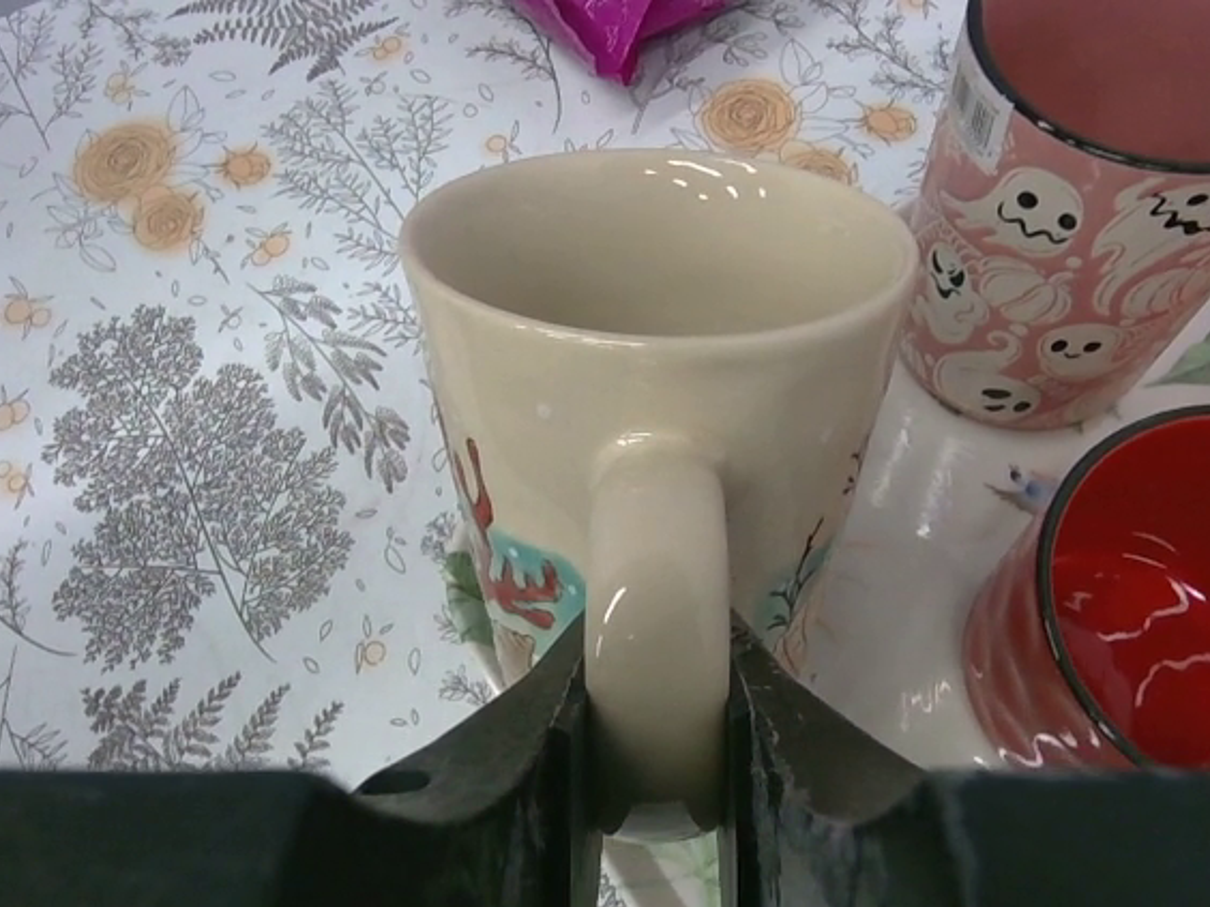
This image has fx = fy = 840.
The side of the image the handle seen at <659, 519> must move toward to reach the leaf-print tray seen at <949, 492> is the right.
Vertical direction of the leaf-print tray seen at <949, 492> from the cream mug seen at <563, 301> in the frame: down
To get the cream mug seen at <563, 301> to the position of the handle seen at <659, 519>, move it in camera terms 2cm right, 5cm down and 8cm back.
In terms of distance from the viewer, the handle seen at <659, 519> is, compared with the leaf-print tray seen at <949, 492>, closer.
